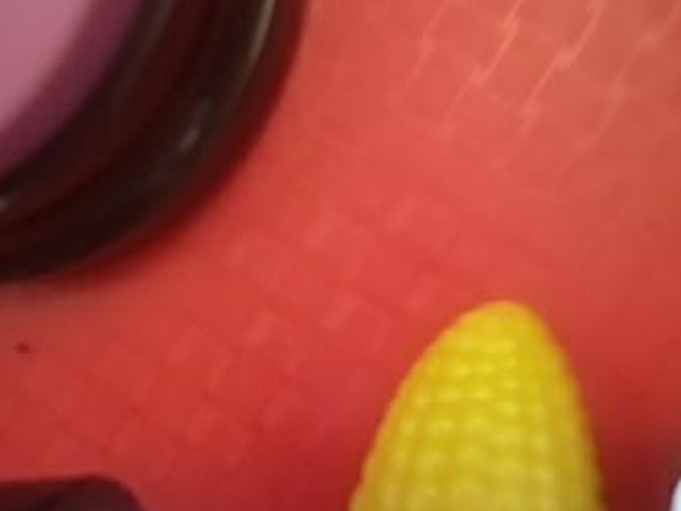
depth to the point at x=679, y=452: 8.7cm
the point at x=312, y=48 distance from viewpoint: 9.6cm
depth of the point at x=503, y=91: 9.1cm
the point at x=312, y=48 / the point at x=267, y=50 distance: 0.9cm
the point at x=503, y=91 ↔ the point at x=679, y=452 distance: 5.5cm
